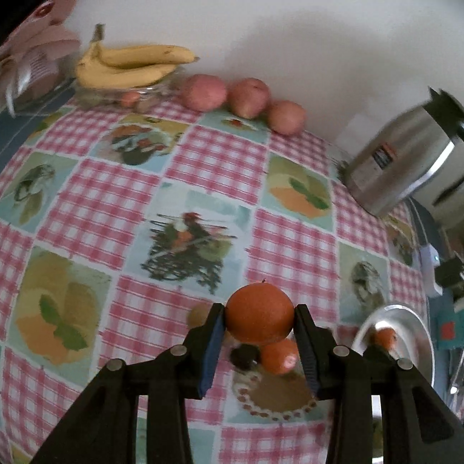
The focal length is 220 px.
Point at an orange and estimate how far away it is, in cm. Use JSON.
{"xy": [260, 311], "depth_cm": 10.8}
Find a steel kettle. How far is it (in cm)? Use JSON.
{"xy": [412, 145], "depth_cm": 25.0}
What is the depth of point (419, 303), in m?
0.327
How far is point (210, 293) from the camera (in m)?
0.205
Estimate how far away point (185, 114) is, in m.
0.297
